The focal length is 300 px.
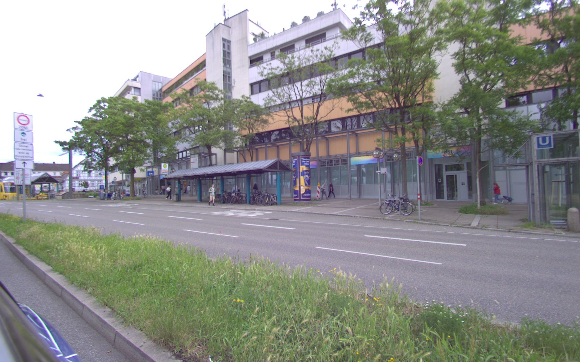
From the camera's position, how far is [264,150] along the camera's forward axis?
37710mm

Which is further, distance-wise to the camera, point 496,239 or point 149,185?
point 149,185

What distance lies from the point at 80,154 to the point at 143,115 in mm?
10306

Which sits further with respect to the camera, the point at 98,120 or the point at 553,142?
the point at 98,120

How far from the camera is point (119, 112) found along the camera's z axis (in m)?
35.8

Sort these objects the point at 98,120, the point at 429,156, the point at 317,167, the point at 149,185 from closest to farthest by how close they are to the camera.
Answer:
the point at 429,156
the point at 317,167
the point at 98,120
the point at 149,185

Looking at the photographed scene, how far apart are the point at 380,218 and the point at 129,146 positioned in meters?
33.4

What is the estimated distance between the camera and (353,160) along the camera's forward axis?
28383 mm

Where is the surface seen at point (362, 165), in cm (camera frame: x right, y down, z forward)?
(775, -140, 3051)

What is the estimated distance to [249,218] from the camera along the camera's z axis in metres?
17.1

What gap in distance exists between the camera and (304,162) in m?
24.1

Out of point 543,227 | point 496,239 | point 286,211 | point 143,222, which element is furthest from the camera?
point 286,211

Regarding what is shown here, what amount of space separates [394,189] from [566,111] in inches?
618

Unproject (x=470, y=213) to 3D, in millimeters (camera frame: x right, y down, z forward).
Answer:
(10020, 1764, 16361)

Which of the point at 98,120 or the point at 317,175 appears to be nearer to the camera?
the point at 317,175

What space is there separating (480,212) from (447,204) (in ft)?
23.6

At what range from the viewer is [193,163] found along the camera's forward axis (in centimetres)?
4106

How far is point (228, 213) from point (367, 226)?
1034cm

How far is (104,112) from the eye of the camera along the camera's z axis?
3504 centimetres

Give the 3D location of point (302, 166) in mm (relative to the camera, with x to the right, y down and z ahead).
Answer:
(1364, -1049, 24052)

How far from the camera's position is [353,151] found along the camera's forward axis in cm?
3087

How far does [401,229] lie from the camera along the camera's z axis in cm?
1235

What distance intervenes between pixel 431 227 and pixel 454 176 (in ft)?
51.4
